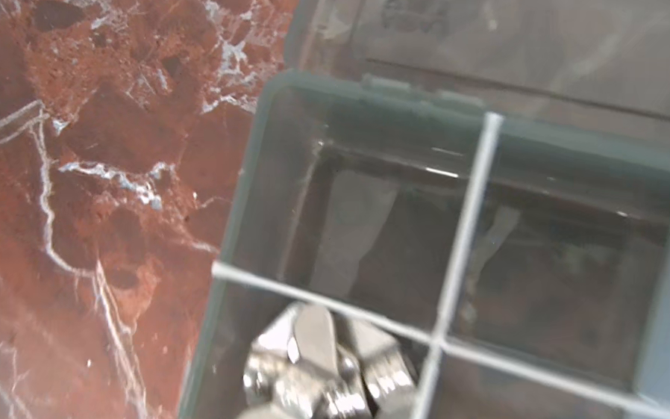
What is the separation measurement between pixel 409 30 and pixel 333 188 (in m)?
0.07

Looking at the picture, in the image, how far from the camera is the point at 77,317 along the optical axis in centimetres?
23.2

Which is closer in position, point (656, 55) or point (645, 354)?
point (645, 354)

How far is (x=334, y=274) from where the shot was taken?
0.20m

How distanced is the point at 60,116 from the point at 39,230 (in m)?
0.05

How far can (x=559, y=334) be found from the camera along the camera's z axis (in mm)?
180

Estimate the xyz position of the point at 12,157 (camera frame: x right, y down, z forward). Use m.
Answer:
(-0.153, -0.021, 0.257)

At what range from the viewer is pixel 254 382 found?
0.18 metres

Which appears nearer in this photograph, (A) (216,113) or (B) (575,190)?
(B) (575,190)

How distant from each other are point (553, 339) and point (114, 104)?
21.5 cm

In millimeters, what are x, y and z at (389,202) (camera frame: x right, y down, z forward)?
(22, -2, 206)

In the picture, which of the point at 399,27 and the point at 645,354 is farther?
the point at 399,27

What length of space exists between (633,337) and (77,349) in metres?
0.23

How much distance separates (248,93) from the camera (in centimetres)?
23.4

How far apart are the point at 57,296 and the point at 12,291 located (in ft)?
0.08

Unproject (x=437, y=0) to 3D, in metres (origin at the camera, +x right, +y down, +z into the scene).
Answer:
(0.043, -0.078, 0.221)

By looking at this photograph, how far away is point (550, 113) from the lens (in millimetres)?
200

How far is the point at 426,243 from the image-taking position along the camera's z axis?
0.20 m

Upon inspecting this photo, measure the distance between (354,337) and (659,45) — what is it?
0.508 ft

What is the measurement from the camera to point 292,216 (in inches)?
8.36

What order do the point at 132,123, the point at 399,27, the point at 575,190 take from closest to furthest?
1. the point at 575,190
2. the point at 399,27
3. the point at 132,123

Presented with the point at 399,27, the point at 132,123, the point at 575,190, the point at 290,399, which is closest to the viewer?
the point at 290,399

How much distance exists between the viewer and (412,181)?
20.5cm
